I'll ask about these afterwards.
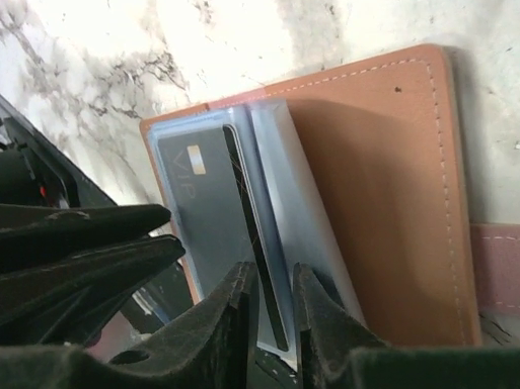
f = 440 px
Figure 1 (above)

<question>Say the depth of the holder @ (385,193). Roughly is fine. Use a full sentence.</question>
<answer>In camera coordinates, the holder @ (385,193) has a depth of 4 inches.</answer>
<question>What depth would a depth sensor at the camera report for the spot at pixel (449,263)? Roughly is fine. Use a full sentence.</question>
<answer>The spot at pixel (449,263) is at a depth of 4 inches.</answer>
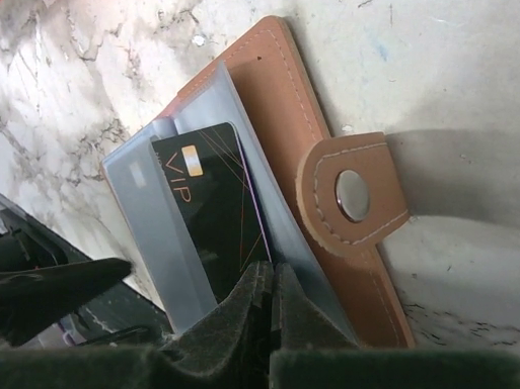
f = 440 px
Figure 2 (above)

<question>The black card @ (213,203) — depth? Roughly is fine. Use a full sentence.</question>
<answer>Seen from the camera, the black card @ (213,203) lies at a depth of 6 inches.</answer>
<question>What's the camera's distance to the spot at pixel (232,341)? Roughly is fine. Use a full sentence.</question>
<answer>Seen from the camera, the spot at pixel (232,341) lies at a depth of 3 inches.</answer>
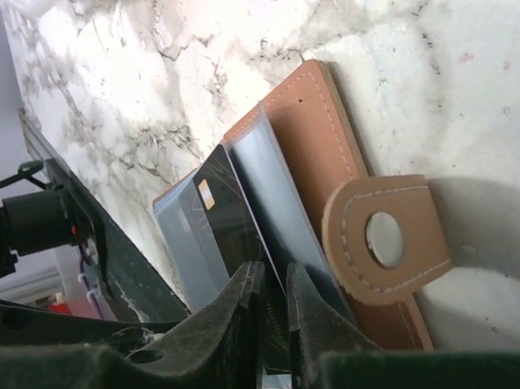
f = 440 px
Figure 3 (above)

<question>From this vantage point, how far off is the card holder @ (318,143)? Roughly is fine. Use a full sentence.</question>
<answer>The card holder @ (318,143) has a depth from the camera of 5 inches.</answer>
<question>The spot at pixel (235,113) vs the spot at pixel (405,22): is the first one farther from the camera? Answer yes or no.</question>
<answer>yes</answer>
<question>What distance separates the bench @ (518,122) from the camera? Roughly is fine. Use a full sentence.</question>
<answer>From where the picture was taken, the bench @ (518,122) is about 3 inches away.</answer>
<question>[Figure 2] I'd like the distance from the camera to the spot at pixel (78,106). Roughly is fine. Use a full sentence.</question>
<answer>The z-distance from the camera to the spot at pixel (78,106) is 10 inches.</answer>
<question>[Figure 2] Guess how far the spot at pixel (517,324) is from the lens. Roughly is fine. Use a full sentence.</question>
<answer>The distance between the lens and the spot at pixel (517,324) is 4 inches.</answer>
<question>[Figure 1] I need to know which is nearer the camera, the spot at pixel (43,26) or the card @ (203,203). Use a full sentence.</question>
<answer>Measured from the camera, the closer of the spot at pixel (43,26) and the card @ (203,203) is the card @ (203,203).</answer>
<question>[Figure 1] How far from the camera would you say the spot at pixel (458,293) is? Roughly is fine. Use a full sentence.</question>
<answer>The camera is separated from the spot at pixel (458,293) by 4 inches.</answer>
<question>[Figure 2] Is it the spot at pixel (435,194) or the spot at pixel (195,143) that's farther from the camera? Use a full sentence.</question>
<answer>Comparing how far the spot at pixel (435,194) and the spot at pixel (195,143) are from the camera, the farther is the spot at pixel (195,143).</answer>
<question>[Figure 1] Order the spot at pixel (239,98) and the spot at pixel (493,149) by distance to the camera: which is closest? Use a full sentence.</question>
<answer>Of the spot at pixel (493,149) and the spot at pixel (239,98), the one nearer the lens is the spot at pixel (493,149).</answer>
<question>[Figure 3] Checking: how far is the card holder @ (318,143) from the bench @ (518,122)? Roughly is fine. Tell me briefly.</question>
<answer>Straight-line distance, the card holder @ (318,143) to the bench @ (518,122): 2 inches.</answer>
